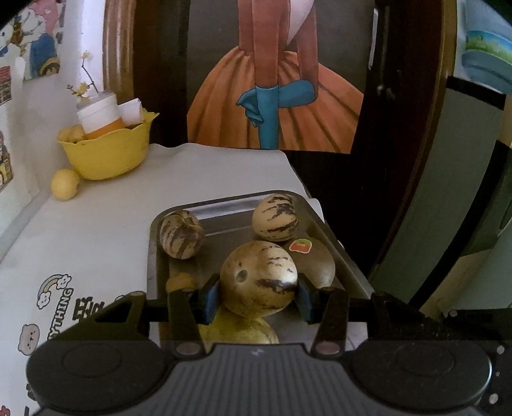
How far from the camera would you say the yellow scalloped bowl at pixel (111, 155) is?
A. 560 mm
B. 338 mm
B.

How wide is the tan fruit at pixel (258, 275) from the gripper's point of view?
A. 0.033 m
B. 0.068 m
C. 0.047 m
C.

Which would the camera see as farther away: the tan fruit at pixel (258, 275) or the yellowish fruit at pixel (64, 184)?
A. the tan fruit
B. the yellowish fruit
B.

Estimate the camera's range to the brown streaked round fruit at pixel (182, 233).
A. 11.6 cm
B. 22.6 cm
B.

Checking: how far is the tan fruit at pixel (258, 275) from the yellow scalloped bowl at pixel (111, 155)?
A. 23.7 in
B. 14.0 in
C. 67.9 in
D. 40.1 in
B.

